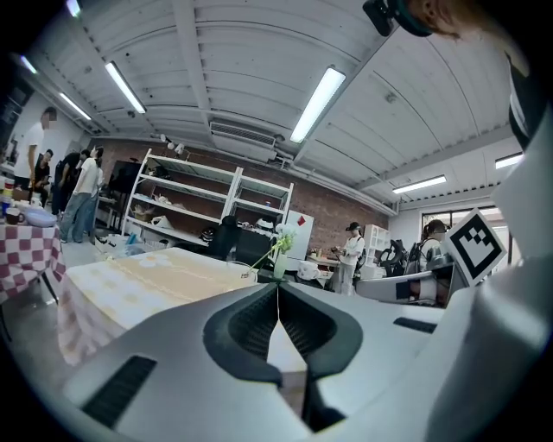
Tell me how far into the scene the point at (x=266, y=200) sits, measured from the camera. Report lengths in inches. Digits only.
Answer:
112
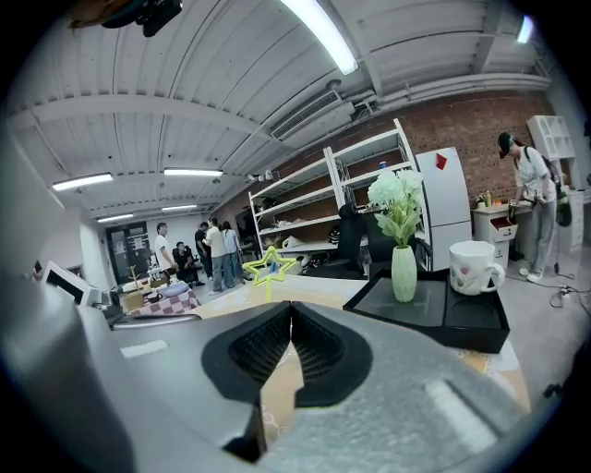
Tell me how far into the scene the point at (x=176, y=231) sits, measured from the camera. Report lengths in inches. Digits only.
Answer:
182
